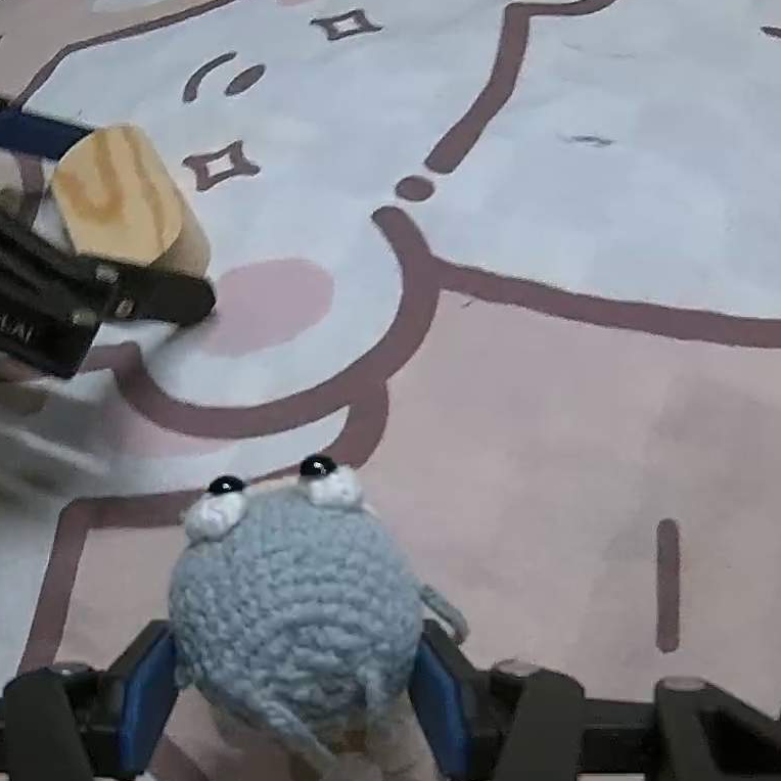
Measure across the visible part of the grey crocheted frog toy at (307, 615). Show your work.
Actual size ~ 4.6 cm
Opposite edges: (184, 530), (407, 685)
Size in the image = sqrt((407 - 184)**2 + (685 - 530)**2) = 272 px
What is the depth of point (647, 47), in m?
0.264
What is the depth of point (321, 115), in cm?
28.9
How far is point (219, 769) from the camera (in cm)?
19.1
